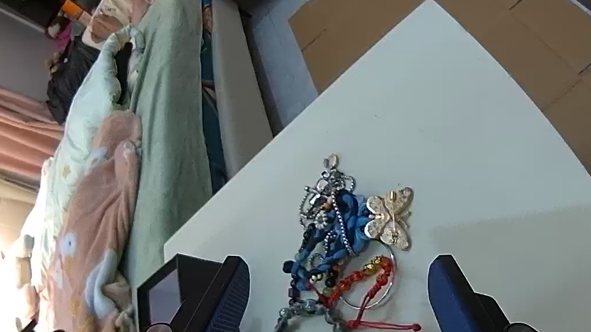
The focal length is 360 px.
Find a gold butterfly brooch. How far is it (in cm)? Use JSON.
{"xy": [391, 219], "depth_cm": 22.4}
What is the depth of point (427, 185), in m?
0.224
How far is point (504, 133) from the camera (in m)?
0.196
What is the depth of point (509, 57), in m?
0.661
